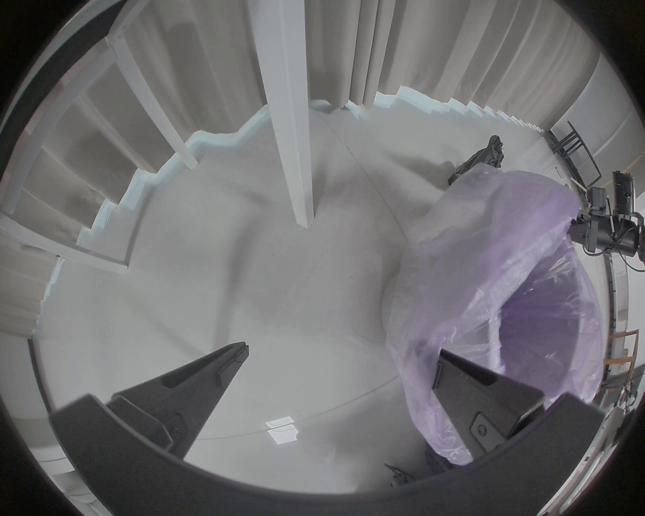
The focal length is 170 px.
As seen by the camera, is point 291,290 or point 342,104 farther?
point 342,104

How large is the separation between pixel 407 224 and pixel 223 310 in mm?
408

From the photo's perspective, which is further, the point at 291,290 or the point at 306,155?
the point at 291,290

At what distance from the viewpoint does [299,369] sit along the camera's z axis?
0.877 feet

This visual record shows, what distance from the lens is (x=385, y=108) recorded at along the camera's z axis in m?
0.46

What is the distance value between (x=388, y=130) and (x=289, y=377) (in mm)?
661

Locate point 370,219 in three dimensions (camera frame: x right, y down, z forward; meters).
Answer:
(0.099, -0.080, 0.346)

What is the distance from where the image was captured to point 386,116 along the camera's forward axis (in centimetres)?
44.8

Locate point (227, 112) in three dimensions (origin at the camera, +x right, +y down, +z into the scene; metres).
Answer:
(-0.236, -0.363, 0.315)

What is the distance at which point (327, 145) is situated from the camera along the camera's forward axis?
0.40 meters

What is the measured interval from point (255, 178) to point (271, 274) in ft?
0.76

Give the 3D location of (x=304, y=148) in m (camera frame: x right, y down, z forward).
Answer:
(-0.019, -0.115, 0.162)

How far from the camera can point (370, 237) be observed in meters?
0.34

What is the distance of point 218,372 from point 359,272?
0.918 feet

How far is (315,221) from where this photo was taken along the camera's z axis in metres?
0.34

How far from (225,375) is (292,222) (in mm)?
299

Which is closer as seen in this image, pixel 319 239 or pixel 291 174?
pixel 291 174

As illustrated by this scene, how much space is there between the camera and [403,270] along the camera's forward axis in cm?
31.6

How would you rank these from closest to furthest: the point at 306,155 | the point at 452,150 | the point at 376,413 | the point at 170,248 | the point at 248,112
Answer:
the point at 306,155 → the point at 376,413 → the point at 170,248 → the point at 248,112 → the point at 452,150

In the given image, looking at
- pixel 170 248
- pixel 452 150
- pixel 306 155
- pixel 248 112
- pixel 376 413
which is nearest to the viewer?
pixel 306 155

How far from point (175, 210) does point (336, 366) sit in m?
0.50

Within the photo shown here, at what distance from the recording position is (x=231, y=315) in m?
0.29

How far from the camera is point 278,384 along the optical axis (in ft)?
0.84
